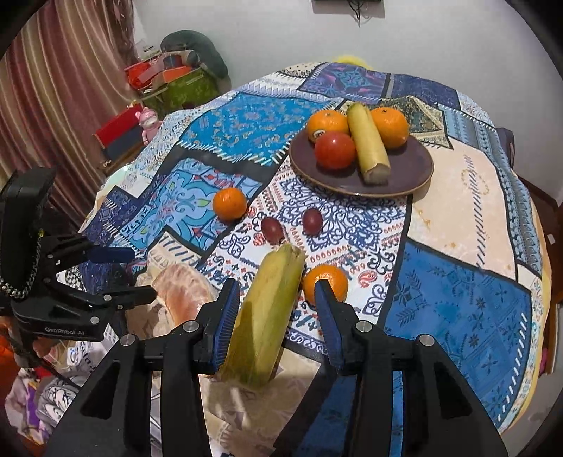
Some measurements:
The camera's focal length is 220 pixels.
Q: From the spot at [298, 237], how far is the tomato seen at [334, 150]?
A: about 10.7 cm
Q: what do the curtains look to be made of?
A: They look like fabric.
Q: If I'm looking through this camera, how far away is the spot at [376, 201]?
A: about 21.5 cm
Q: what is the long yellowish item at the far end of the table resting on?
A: the brown plate
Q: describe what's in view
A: A black gripper reaches over a table with a patchwork-patterned cover, where assorted produce-like items lie loose and on a plate, with curtains and a pile of toys behind.
